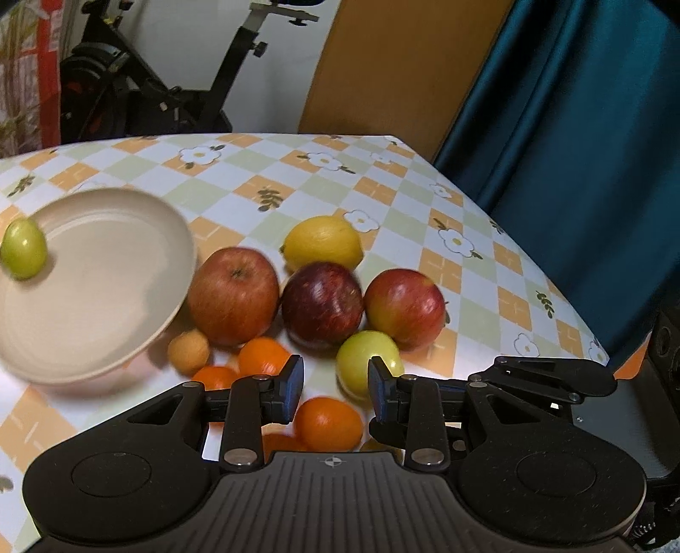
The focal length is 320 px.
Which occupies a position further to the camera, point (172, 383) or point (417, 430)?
point (172, 383)

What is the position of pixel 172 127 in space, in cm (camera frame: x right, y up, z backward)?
(-53.7, 53.1, -86.1)

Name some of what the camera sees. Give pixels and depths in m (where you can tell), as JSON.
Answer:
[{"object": "yellow-green apple", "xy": [363, 360]}, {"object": "lemon", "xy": [323, 243], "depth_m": 0.237}, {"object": "beige plate", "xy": [106, 298], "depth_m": 0.192}, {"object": "wooden panel", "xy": [383, 64], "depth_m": 0.507}, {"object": "teal curtain", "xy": [574, 128], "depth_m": 0.373}]

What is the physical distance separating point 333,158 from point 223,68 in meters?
0.625

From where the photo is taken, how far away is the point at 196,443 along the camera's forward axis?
2.89 inches

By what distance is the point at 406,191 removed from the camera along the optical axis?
0.449m

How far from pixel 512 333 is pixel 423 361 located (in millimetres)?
140

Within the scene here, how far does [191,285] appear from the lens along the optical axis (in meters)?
0.185

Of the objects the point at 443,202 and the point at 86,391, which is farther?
the point at 443,202

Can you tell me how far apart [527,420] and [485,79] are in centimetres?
68.5

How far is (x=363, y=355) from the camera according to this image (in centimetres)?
18.9

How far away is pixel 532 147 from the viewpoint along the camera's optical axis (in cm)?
46.6

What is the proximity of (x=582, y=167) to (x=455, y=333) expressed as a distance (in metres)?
0.394

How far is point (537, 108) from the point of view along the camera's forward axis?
44.5 cm

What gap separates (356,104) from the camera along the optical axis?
576 mm

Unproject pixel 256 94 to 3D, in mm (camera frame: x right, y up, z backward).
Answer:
(-299, 747, -1039)

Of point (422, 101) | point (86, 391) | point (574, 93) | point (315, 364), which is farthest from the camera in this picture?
point (422, 101)

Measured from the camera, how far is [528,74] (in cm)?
45.1
